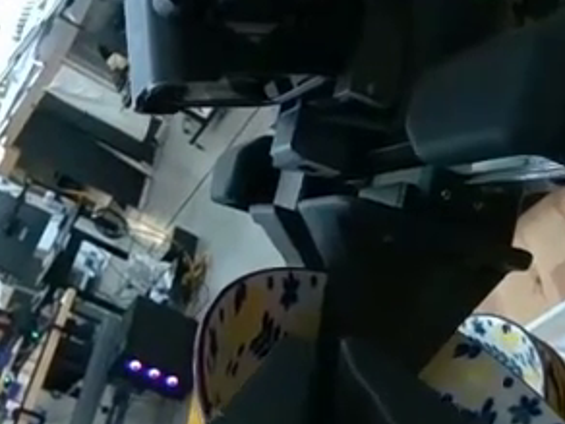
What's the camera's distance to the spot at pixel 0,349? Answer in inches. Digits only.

143.8

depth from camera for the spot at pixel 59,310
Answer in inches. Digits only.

148.3

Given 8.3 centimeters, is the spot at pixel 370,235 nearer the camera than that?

No.

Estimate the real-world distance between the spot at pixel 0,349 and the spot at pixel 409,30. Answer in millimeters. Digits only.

3980

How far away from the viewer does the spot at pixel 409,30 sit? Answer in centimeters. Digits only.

16.7

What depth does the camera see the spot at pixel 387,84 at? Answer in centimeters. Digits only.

16.5

